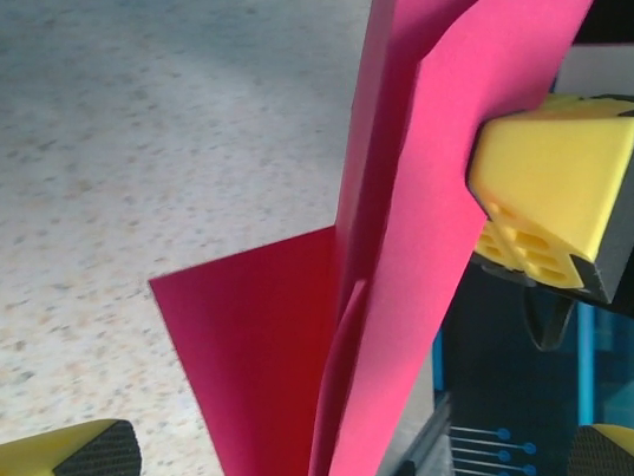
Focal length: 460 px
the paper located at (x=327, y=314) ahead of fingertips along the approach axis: 2.2 centimeters.
